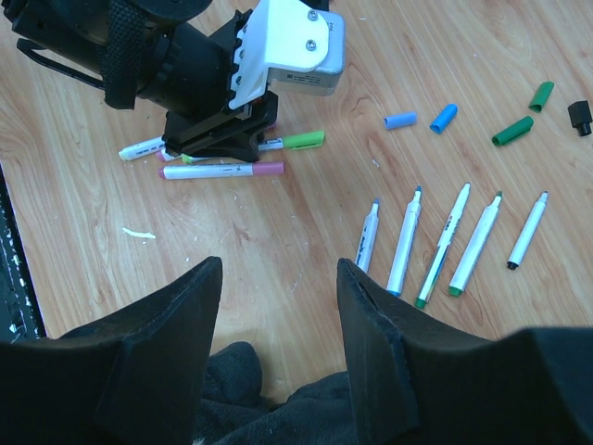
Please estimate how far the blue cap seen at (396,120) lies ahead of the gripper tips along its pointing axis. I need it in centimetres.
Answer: 22.5 centimetres
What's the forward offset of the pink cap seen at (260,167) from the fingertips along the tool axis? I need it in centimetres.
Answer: 18.7 centimetres
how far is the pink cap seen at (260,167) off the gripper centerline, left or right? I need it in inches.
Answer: 1.0 inches to the left
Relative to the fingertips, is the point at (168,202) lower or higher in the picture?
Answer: higher
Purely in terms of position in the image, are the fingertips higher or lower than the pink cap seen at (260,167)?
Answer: lower
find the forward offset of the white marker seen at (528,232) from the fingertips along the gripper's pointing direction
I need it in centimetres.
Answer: 12.7 centimetres
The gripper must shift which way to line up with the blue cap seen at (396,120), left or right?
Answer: right
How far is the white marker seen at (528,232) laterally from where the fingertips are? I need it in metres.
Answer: 0.227 metres to the right
